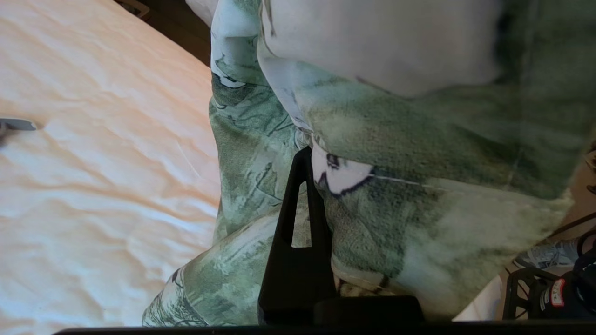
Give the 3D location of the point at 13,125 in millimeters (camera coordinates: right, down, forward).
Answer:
(-447, -70, 466)

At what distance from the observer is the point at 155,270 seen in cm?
40.6

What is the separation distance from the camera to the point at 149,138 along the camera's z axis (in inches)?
20.25

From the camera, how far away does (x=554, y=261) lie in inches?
47.56

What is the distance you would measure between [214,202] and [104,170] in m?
0.176

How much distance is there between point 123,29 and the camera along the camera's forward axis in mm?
666

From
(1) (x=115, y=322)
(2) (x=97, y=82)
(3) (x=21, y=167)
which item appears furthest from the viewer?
(2) (x=97, y=82)

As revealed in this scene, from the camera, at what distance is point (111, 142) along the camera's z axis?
0.495 metres

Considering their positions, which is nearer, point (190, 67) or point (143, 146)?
point (143, 146)

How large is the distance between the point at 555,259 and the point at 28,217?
164.5 cm

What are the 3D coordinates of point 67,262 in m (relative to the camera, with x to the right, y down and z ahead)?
(-0.299, 0.119, 0.385)

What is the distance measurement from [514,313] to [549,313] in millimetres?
52

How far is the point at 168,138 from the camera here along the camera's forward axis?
524 mm

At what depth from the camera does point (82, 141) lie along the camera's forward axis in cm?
48.5

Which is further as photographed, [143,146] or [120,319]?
[143,146]

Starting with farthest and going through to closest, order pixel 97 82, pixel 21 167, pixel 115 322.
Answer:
1. pixel 97 82
2. pixel 21 167
3. pixel 115 322

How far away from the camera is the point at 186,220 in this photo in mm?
453

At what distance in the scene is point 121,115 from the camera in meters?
0.529

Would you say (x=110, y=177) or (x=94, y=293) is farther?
(x=110, y=177)

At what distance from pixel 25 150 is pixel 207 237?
12.26 inches

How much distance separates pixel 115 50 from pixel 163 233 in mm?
428

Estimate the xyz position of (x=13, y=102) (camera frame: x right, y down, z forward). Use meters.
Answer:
(-0.477, -0.114, 0.499)

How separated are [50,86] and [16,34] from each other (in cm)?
16.8
